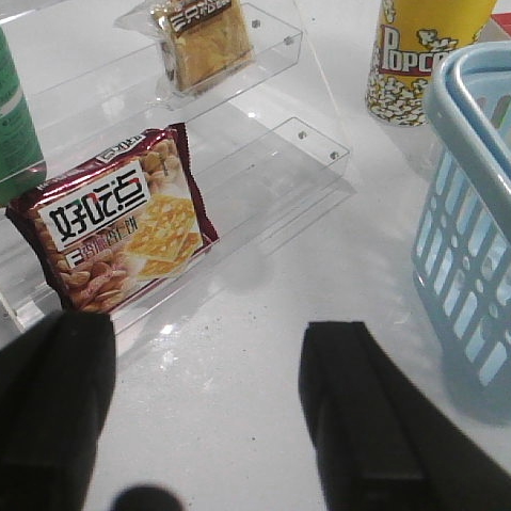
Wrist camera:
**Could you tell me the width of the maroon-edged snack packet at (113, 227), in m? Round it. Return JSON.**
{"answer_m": 0.13}

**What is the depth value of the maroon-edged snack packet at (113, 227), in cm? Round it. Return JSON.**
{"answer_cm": 38}

